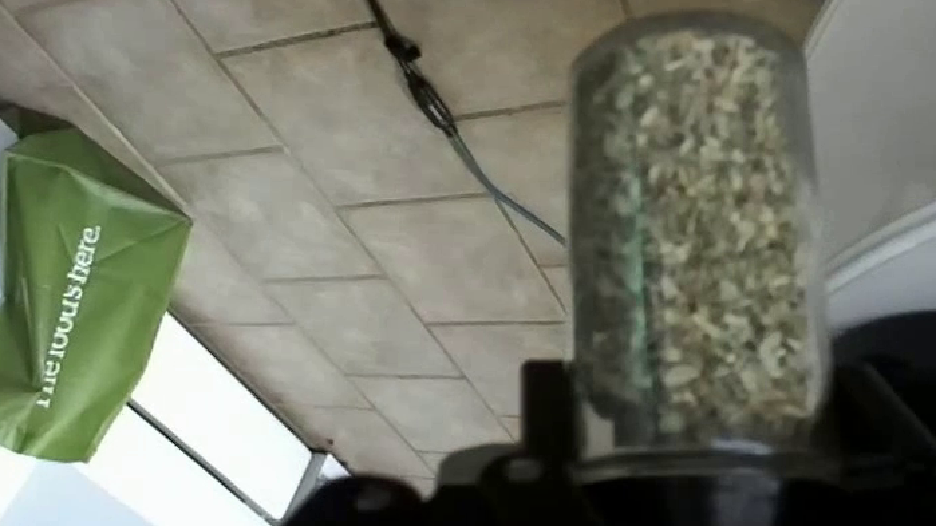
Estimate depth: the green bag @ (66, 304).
159.5 cm.
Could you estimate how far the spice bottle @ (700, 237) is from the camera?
14.0 cm.
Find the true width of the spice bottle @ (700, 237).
3.8 cm.
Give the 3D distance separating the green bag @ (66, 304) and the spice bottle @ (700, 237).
163.9 cm.
